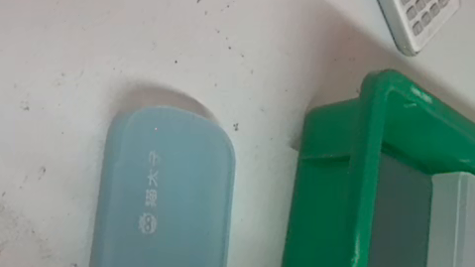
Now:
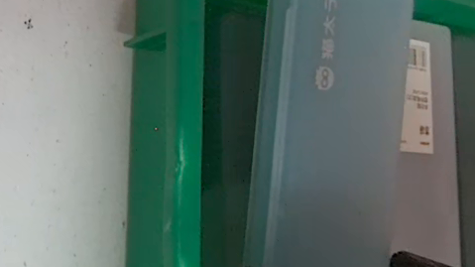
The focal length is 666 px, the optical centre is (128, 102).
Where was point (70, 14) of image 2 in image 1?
[264, 126]
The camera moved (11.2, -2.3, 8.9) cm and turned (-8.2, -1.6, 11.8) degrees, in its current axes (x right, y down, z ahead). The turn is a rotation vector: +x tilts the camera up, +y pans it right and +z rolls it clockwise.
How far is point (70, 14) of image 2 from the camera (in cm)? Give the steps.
Same point in image 1: (264, 126)
Lens distortion: small, but non-square pixels can throw off triangulation
Depth: about 29.9 cm
